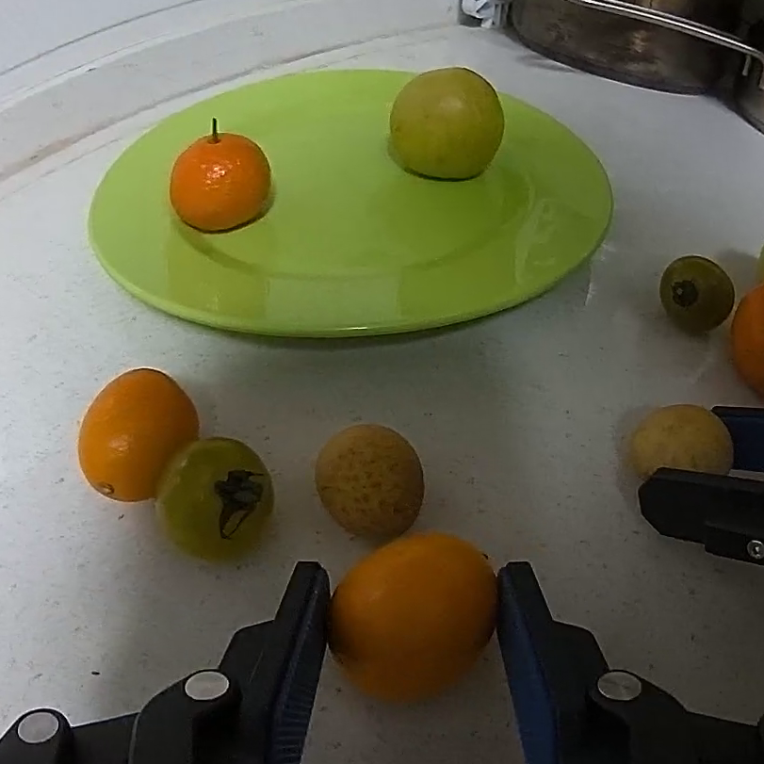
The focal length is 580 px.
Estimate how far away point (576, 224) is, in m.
0.201
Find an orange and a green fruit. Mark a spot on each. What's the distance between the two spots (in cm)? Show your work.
Orange: at (415, 613), depth ≈ 10.3 cm
Green fruit: at (447, 116), depth ≈ 20.9 cm
Gap in the image plane ≈ 16.1 cm
Depth gap = 20.9 − 10.3 = 10.6 cm
Distance = √(gap in the image plane² + depth gap²) = √(16.1² + 10.6²) = 19.3 cm
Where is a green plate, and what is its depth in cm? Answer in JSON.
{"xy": [358, 248], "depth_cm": 20.5}
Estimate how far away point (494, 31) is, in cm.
41.8
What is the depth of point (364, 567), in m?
0.112
